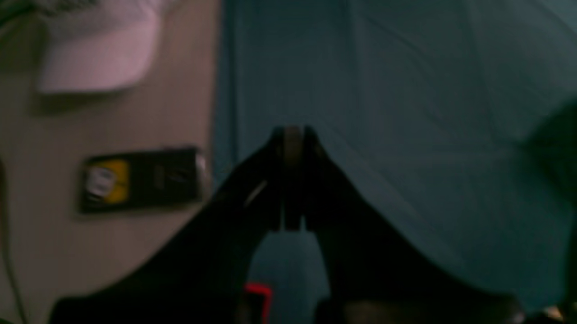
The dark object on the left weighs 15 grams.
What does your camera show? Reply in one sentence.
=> A dim, blurry view shows a dark gripper over a teal surface, with a small dark rectangular object and a whitish item on a brownish surface to the left.
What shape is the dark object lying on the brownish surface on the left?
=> It is roughly rectangular.
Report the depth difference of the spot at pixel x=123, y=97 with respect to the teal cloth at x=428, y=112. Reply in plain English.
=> The spot at pixel x=123, y=97 sits 4.5 cm further back.
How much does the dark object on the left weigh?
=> It weighs 15 grams.
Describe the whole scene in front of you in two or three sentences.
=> The scene is dimly lit, with a teal, fabric-like surface covering much of the view and a brownish surface along the left. On the brownish surface are a dark rectangular object with a lighter patch at one end and a whitish item above it. A dark gripper reaches in from the bottom, with a small red object beside it.
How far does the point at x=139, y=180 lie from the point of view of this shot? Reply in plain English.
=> That's 27.5 cm.
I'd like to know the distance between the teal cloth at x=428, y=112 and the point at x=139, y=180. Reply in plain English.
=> Around 33.0 cm.
